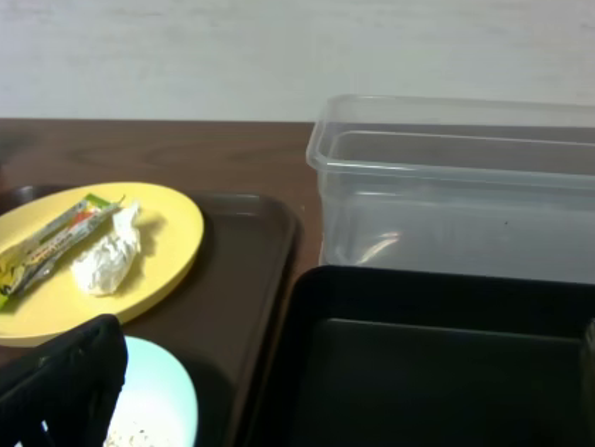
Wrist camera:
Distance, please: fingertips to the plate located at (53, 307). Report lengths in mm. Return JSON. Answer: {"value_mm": 305}
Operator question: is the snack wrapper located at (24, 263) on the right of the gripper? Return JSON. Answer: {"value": false}
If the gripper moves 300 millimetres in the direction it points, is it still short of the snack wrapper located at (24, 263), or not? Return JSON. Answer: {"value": false}
